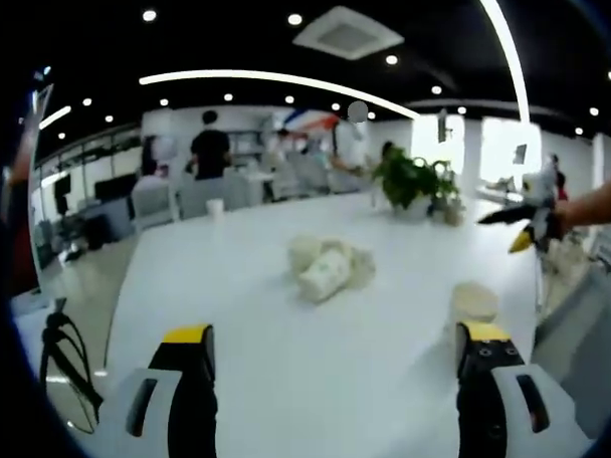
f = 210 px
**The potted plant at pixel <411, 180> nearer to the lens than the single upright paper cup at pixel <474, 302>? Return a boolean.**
false

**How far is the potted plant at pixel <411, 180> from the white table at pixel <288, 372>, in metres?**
0.768 metres

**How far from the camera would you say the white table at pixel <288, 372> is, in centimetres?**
22.9 centimetres

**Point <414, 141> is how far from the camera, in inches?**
209.8 inches

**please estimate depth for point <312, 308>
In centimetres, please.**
35.4 centimetres

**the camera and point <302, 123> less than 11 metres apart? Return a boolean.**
true

